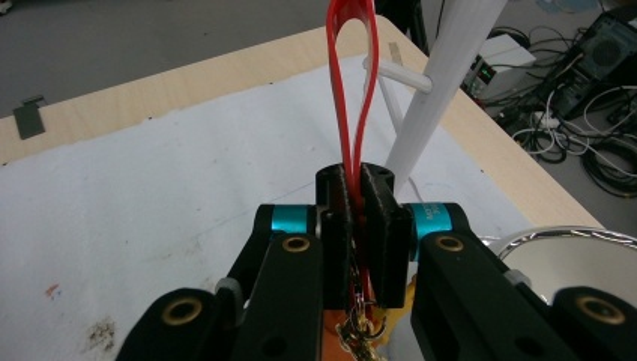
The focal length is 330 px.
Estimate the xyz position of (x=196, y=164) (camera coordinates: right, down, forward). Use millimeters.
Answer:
(-111, -14, 296)

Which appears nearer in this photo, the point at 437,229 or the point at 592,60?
the point at 437,229

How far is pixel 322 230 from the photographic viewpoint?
0.266 ft

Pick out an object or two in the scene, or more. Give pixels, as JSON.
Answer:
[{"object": "small chain", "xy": [359, 322]}, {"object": "red loop strap", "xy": [343, 91]}]

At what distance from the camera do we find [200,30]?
1.411 metres

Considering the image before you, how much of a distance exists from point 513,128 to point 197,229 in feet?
4.186

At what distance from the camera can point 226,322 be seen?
6.0cm

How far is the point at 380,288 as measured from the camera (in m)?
0.083

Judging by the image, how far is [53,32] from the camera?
1.340 metres

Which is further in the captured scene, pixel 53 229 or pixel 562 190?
pixel 562 190

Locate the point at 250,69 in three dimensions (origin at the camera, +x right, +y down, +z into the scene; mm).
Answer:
(-82, -132, 392)

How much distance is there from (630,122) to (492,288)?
1600 millimetres

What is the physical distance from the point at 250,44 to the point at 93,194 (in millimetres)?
1254

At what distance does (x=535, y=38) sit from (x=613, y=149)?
27.53 inches

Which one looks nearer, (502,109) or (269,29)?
(502,109)

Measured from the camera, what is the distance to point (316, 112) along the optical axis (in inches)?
13.36

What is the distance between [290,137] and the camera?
319mm

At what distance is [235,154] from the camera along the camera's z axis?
1.001ft
